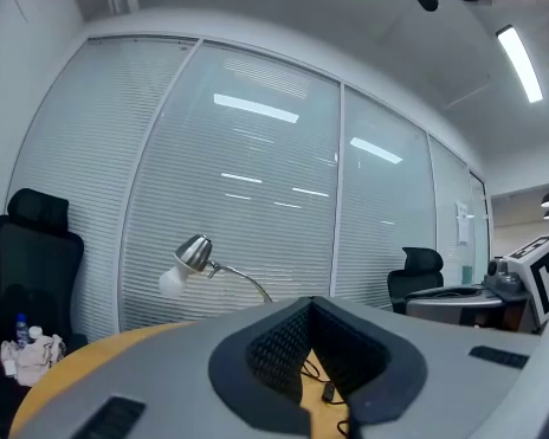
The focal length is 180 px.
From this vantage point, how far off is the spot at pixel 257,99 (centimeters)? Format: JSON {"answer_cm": 93.7}
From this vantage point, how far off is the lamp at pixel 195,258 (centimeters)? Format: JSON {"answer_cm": 29.8}
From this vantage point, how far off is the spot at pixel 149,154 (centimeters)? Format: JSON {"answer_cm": 79.3}
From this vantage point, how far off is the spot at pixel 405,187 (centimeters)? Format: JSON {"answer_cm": 113.1}
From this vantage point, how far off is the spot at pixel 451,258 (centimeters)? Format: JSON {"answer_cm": 121.0}
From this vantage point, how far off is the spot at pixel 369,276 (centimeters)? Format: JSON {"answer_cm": 98.0}
